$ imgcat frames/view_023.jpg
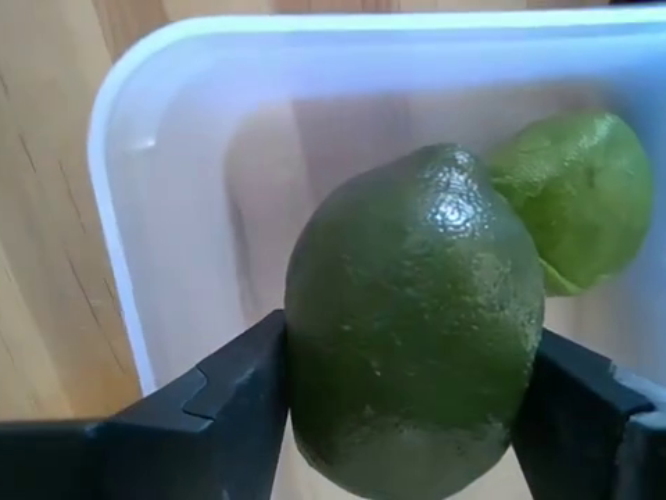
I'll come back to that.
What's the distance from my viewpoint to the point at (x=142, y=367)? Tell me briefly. It's about 14.2 cm away.
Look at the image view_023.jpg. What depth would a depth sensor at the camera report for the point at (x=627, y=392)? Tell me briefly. About 6.3 cm.
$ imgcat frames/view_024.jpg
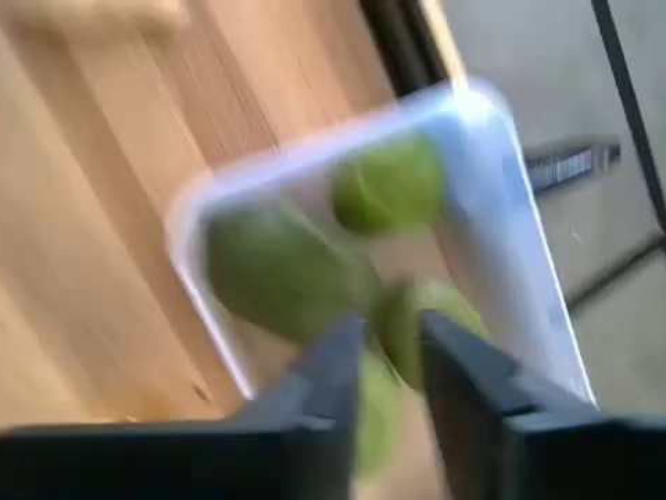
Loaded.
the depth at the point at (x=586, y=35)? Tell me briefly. The camera is 138.3 cm from the point at (x=586, y=35).
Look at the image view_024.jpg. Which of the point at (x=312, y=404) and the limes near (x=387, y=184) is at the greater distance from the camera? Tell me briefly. I think the limes near (x=387, y=184).
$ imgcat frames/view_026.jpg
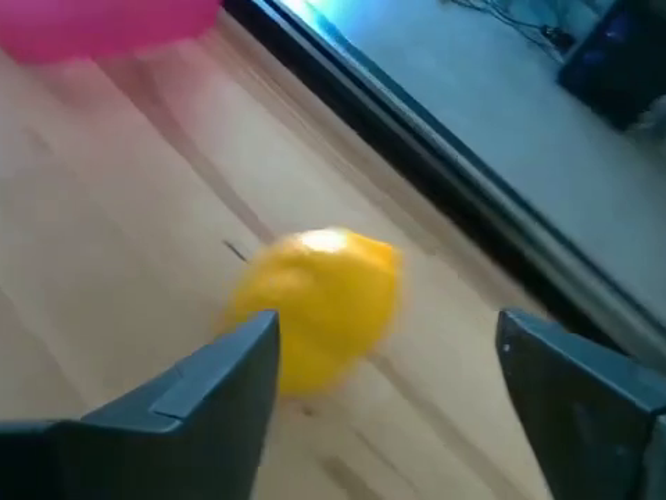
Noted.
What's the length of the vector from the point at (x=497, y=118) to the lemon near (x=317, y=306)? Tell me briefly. Roughly 206.6 cm in a straight line.
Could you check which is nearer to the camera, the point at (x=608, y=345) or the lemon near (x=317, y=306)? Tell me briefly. the lemon near (x=317, y=306)
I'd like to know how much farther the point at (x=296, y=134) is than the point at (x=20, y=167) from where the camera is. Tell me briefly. 6.1 cm.
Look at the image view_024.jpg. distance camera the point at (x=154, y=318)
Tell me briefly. 18.9 cm, roughly.
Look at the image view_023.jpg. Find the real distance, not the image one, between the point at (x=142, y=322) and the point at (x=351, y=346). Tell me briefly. Close to 8.8 cm.
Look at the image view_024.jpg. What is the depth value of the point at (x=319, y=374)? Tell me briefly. About 7.0 cm.
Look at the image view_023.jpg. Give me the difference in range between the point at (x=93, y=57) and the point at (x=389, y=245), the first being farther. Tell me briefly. By about 4.7 cm.
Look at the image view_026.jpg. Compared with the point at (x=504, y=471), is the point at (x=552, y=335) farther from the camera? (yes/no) No.
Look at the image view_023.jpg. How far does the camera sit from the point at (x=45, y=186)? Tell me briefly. Its depth is about 12.6 cm.
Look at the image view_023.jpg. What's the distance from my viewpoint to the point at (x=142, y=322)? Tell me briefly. It's roughly 13.9 cm from the lens.
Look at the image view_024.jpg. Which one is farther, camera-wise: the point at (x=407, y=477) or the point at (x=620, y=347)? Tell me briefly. The point at (x=620, y=347), I'd say.
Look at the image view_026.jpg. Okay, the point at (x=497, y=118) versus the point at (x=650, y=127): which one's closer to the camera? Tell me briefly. The point at (x=497, y=118), by the look of it.
